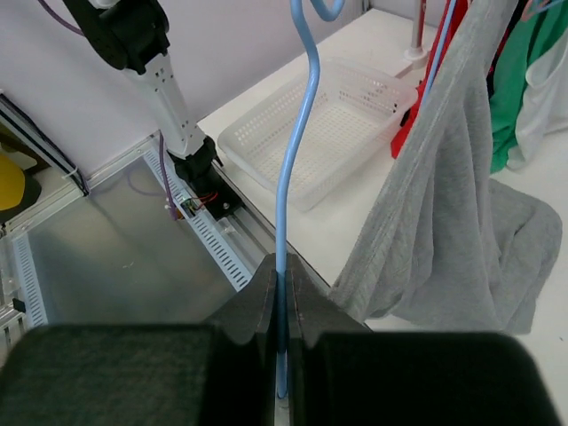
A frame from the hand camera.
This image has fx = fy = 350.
Of the point at (98, 312) and the point at (553, 369), the one sitting further away is the point at (98, 312).
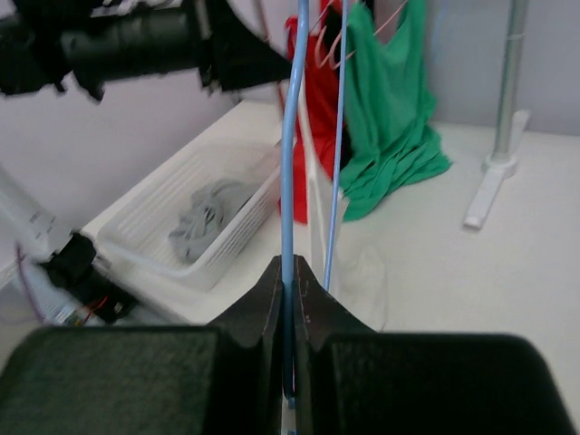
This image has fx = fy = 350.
Of the point at (194, 30) and the point at (246, 127), the one sitting further away is the point at (246, 127).
